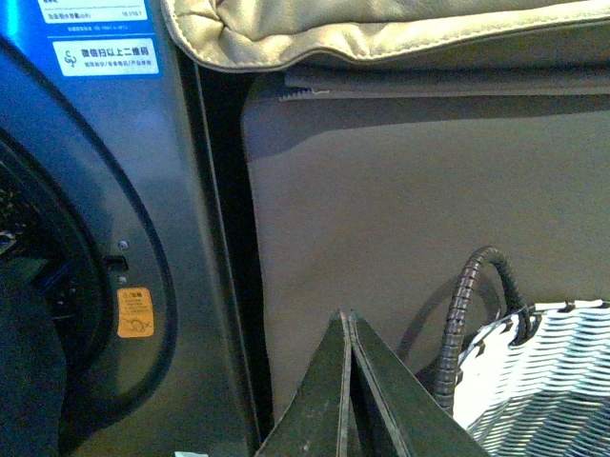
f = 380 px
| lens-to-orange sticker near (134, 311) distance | 36.0 cm |
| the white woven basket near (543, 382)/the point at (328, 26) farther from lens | the white woven basket near (543, 382) |
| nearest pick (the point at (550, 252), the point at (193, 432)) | the point at (550, 252) |
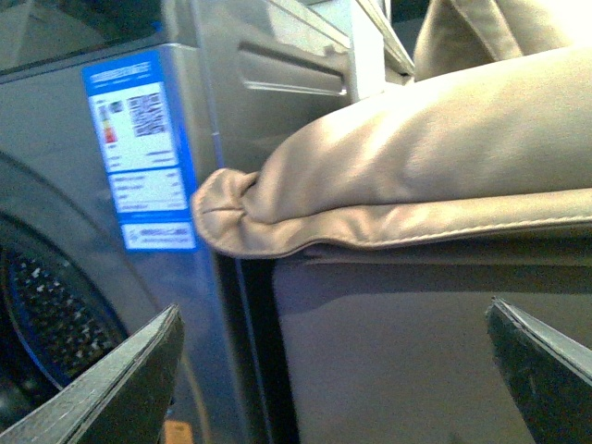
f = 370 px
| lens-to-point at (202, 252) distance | 27.2 cm |
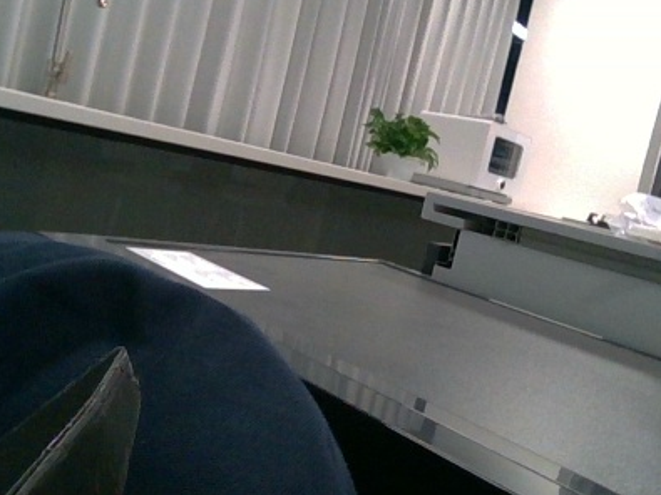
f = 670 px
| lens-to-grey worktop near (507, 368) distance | 49.6 cm |
